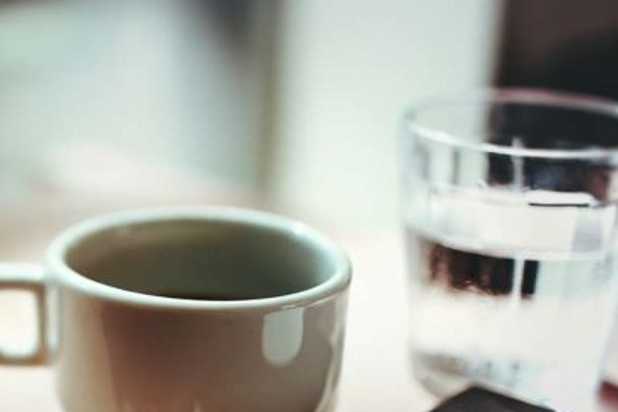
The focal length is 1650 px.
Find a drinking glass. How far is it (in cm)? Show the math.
Pixel: (523, 236)
Opposite edges: (492, 388), (553, 93)
Span in pixels = sqrt((553 - 492)^2 + (388 - 93)^2) = 301 px
Actual span: about 9.1 cm
Distance = focal length * actual span / span in pixels = 1650 * 9.1 / 301 = 49.9 cm
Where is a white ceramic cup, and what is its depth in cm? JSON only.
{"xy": [184, 335], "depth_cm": 42.2}
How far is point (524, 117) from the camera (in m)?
0.557
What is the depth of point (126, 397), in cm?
43.5
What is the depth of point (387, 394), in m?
0.517
